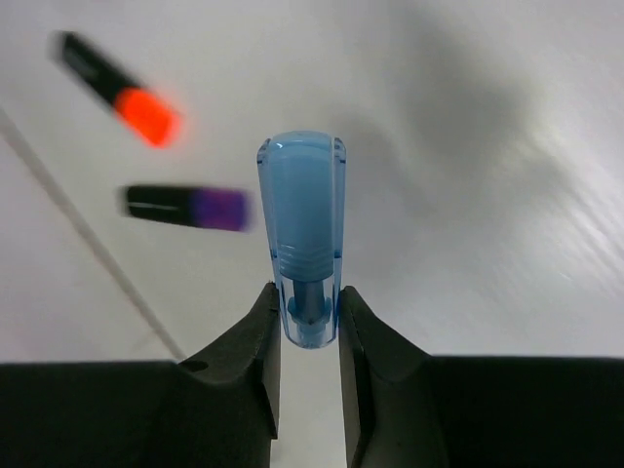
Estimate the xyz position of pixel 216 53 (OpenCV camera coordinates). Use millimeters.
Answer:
(-62, -113, 233)

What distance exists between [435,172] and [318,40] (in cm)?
9.6

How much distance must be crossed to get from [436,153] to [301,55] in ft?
0.305

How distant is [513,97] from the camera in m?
0.181

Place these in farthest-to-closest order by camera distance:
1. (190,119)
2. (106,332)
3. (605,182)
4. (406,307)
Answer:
(106,332), (190,119), (406,307), (605,182)

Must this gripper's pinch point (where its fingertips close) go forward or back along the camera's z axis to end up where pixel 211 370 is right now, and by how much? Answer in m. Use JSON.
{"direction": "back", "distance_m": 0.078}

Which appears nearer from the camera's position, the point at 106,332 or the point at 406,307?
the point at 406,307

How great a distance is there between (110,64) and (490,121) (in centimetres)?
24.0

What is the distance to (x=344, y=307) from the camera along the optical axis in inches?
4.80

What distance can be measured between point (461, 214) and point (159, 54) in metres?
0.214

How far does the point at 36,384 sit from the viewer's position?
3.3 cm

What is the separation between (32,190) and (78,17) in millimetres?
152

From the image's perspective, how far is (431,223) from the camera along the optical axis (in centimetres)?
21.2

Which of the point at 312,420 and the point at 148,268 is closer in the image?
the point at 312,420

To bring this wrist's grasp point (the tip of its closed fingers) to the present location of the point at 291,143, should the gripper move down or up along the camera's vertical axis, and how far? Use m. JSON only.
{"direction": "up", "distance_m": 0.052}

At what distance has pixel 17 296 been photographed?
380mm

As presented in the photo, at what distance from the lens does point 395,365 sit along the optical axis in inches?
2.94

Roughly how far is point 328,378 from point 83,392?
0.827ft

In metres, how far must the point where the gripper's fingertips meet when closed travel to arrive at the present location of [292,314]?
0.011

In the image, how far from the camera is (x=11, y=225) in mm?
351

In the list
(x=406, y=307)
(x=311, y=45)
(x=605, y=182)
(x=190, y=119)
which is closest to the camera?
(x=605, y=182)

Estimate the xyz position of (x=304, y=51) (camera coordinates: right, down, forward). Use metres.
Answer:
(-0.008, -0.104, 0.213)

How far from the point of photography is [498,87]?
18.3cm

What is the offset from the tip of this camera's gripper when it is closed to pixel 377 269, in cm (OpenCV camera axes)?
(3.8, -0.3, 8.3)

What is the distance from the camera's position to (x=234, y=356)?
82mm

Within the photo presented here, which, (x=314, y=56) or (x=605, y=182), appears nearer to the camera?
(x=605, y=182)

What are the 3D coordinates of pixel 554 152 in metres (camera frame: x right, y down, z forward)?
(0.112, -0.041, 0.181)
